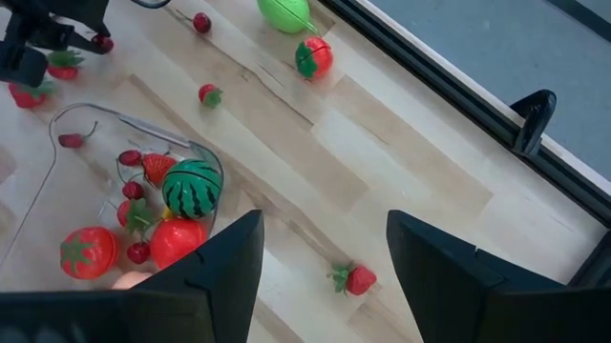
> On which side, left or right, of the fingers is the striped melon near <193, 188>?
Left.
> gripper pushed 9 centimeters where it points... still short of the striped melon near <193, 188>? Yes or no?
Yes.
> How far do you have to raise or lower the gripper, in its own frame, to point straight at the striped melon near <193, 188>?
Down by 6.8 centimeters.
